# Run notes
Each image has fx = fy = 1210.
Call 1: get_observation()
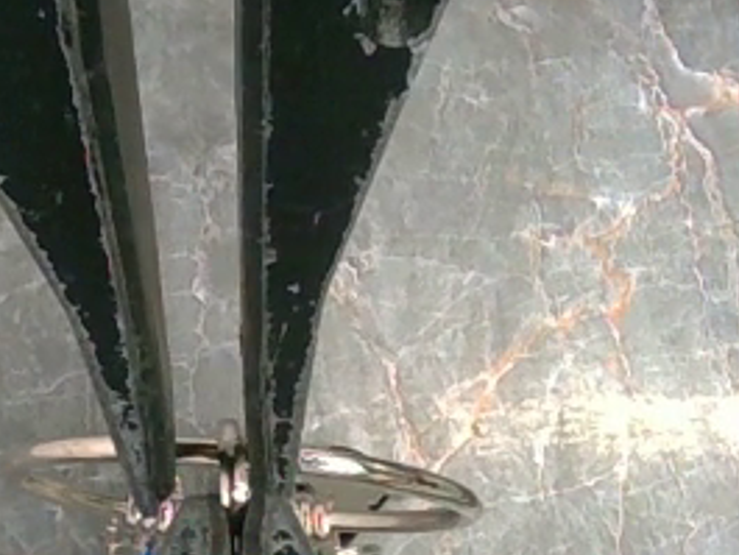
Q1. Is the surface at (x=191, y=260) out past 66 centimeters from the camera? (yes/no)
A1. no

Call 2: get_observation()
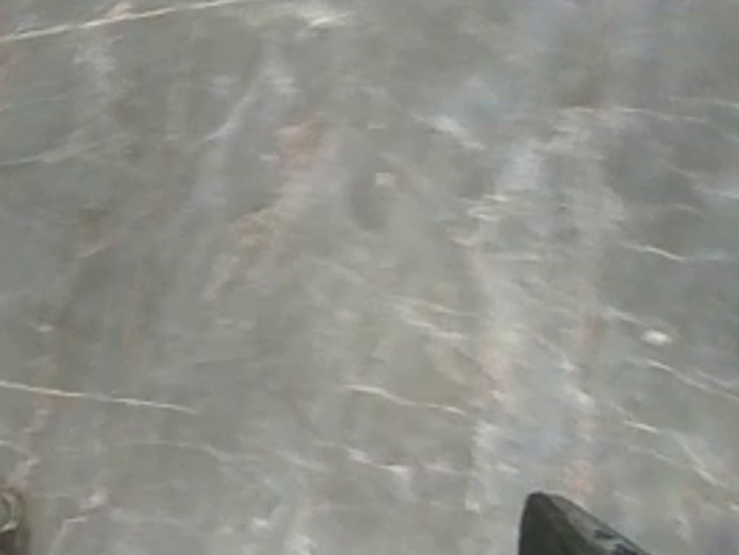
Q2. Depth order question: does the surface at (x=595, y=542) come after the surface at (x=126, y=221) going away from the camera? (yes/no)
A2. no

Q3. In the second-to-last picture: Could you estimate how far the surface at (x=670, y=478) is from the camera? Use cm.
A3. 34.0 centimeters

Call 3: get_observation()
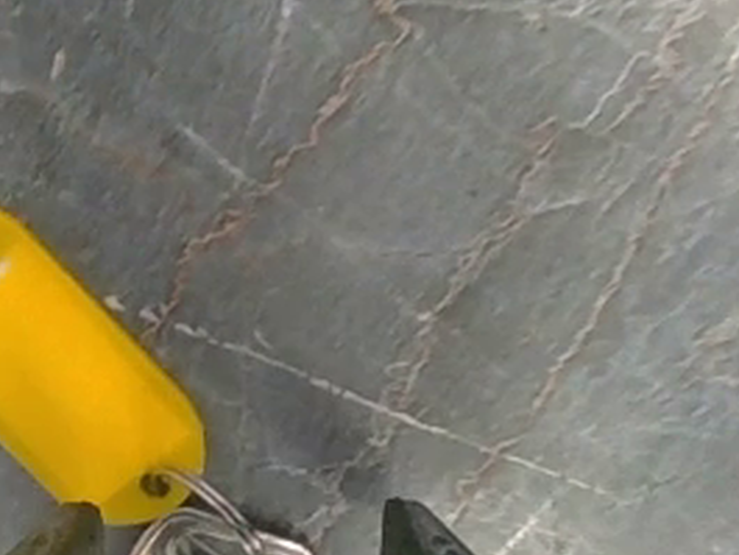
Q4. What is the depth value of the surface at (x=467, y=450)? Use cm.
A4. 15.4 centimeters

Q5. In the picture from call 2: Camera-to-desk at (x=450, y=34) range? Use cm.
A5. 28.5 centimeters

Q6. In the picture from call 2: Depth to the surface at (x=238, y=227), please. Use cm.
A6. 26.7 centimeters

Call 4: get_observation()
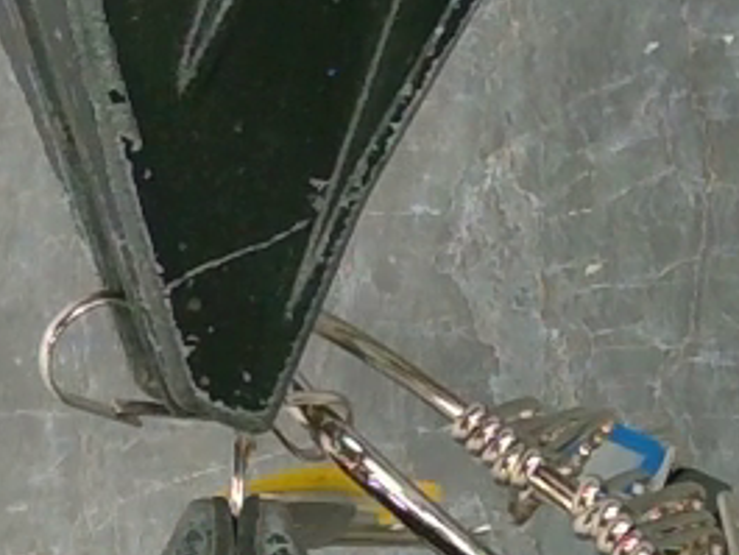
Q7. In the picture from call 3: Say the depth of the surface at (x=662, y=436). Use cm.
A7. 15.4 centimeters

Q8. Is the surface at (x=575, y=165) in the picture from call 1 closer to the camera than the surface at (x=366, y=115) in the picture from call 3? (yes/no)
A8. no

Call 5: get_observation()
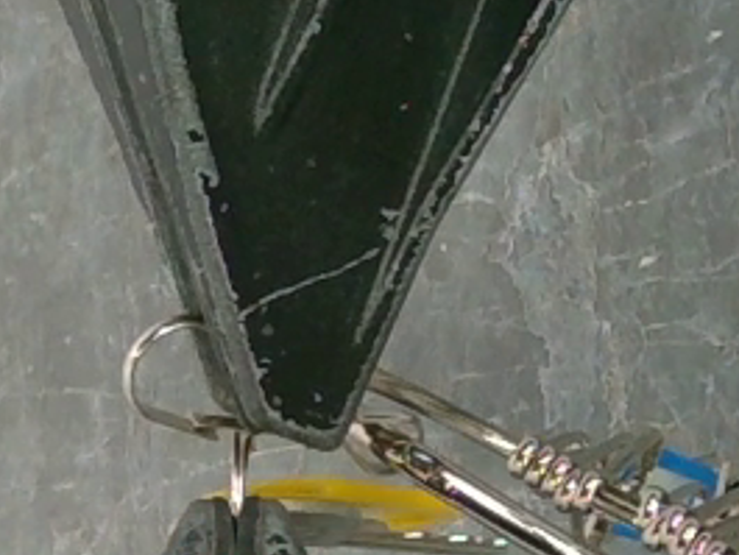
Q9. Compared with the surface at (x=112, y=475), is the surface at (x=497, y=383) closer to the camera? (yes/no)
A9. yes

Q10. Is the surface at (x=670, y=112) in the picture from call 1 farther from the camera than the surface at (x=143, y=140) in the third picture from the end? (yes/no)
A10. yes

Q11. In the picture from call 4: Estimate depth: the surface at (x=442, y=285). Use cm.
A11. 41.7 centimeters

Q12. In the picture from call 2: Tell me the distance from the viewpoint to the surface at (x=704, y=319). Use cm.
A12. 29.2 centimeters

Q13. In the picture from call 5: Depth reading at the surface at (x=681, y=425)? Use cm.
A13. 36.5 centimeters

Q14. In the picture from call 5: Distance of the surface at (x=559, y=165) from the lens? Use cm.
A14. 41.1 centimeters

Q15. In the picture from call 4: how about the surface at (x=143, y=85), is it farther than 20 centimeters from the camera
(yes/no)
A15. no

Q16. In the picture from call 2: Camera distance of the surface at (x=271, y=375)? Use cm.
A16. 26.5 centimeters

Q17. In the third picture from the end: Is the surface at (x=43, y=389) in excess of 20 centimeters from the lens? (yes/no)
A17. no

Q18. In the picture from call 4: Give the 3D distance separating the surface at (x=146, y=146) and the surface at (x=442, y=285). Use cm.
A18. 30.2 centimeters

